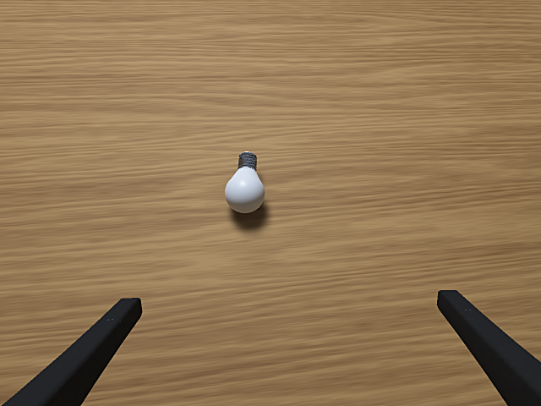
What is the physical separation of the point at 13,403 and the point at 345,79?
1.018 ft

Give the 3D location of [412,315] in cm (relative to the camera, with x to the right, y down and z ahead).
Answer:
(9.7, 7.7, 22.8)

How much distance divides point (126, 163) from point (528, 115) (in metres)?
0.355

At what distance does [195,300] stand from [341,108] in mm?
198

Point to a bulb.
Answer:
[245, 185]

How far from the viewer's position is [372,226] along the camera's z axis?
254 mm

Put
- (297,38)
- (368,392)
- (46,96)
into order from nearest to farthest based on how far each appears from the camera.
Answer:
(368,392) → (46,96) → (297,38)

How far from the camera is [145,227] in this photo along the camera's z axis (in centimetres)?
25.3

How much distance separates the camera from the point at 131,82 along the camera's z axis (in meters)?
0.307

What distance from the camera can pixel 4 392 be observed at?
0.210 m

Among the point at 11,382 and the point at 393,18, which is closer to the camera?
the point at 11,382

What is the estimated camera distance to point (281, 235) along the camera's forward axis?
0.251 meters

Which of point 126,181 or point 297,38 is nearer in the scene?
point 126,181

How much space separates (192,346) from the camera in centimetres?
22.0

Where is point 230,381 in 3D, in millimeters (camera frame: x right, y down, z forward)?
(-24, 109, 212)

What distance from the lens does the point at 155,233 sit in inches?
9.86

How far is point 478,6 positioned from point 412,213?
27.6cm

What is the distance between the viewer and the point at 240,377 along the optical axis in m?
0.213
